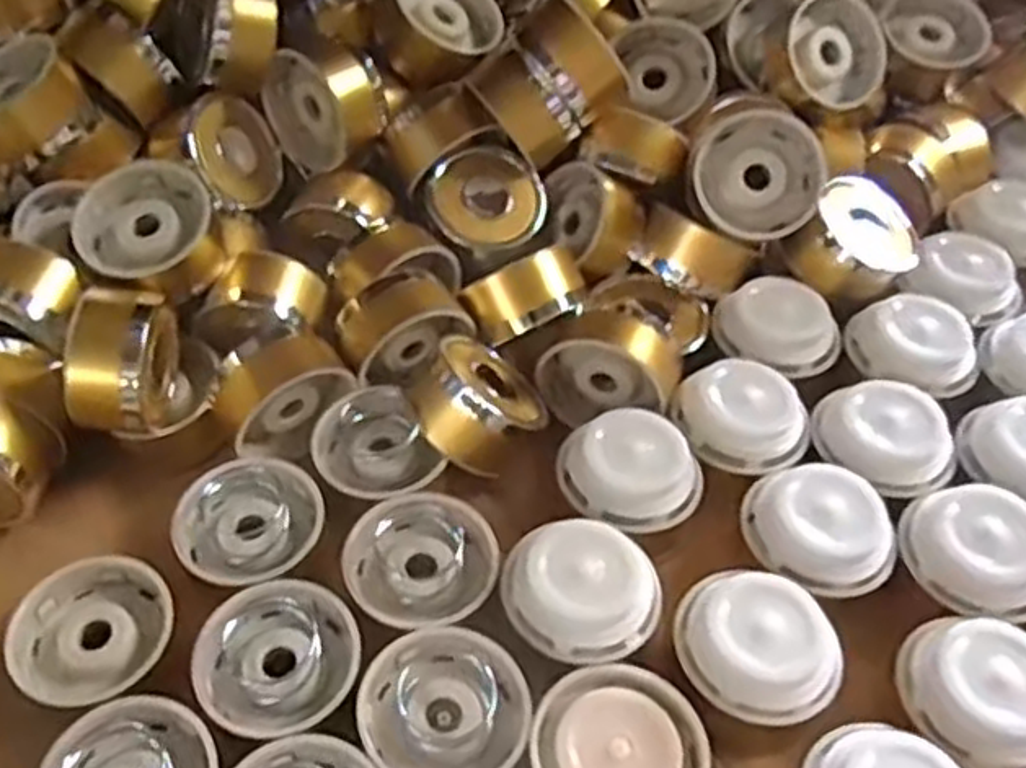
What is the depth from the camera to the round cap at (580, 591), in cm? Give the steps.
Edges: (500, 591), (661, 591)
Actual span parallel to the image plane ~ 6.7 cm
Apparent span = 661 - 500 = 161 px
Focal length ~ 970 px
Depth = focal length * actual span / apparent span = 970 * 6.7 / 161 = 40.4 cm
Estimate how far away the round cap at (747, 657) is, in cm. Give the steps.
Edges: (674, 648), (841, 648)
Actual span parallel to the image plane ~ 6.8 cm
Apparent span = 841 - 674 = 167 px
Depth = focal length * actual span / apparent span = 970 * 6.8 / 167 = 39.5 cm
